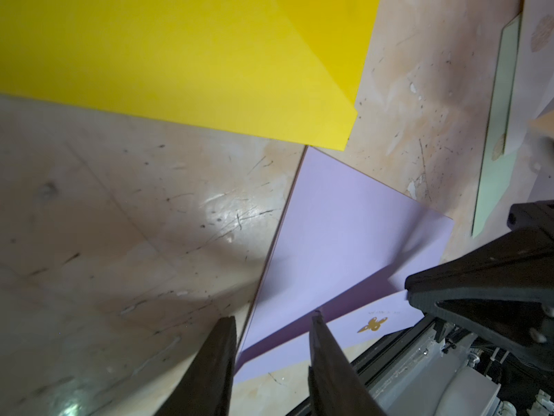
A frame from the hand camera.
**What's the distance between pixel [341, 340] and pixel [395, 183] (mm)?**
I get 110 millimetres.

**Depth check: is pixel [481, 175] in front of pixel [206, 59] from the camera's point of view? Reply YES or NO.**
NO

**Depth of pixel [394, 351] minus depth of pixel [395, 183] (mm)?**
101 millimetres behind.

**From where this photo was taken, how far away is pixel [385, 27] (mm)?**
101 millimetres or so.

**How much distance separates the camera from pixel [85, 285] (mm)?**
Roughly 64 millimetres.

